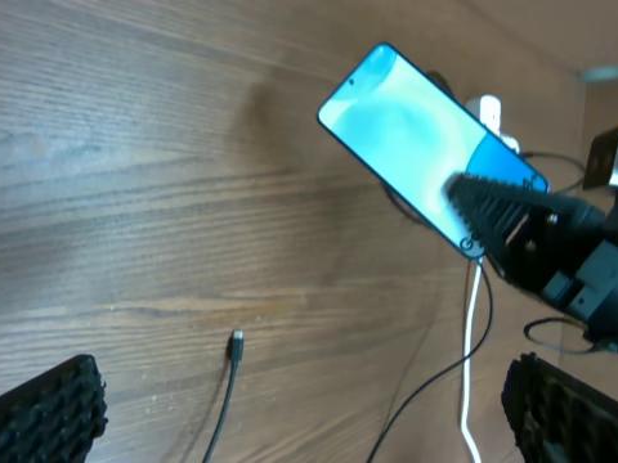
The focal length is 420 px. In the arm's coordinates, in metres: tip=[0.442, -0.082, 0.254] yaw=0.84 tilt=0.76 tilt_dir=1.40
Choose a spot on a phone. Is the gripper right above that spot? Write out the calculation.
Phone: pixel (401, 124)
Going straight down, the gripper lands at: (65, 253)
Error right in the picture ≈ 0.189 m
Error up in the picture ≈ 0.095 m
Picture right, in the arm's axes = (cos(yaw), sin(yaw)) = (cos(0.84), sin(0.84)) = (0.667, 0.745)
Picture up, in the arm's axes = (-sin(yaw), cos(yaw)) = (-0.745, 0.667)
Move = error right × picture right + error up × picture up = 0.189 × (0.667, 0.745) + 0.095 × (-0.745, 0.667) = (0.055, 0.204) m
New position = tip + move = (0.442, -0.082) + (0.055, 0.204) = (0.497, 0.122) m
Length of the move = √(0.055² + 0.204²) = 0.211 m
Lined up (within 0.02 m)? 0.211 ≥ 0.02, so no
